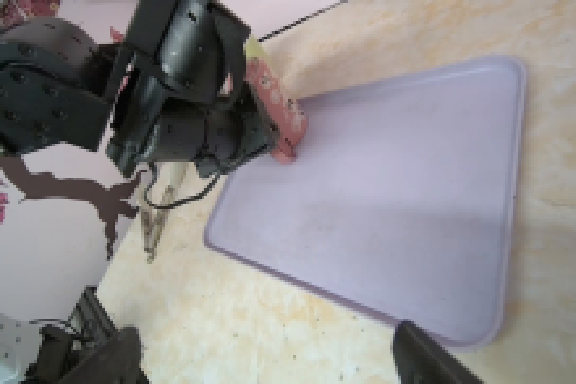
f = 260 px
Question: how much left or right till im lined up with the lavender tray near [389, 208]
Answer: Right by 5.0 in.

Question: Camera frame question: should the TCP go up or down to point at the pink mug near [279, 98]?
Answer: Up.

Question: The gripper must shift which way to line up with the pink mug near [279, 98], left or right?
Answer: Right.

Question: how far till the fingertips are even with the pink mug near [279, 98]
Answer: Around 11.8 in.

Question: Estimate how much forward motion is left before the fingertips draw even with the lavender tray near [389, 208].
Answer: Around 7.1 in.

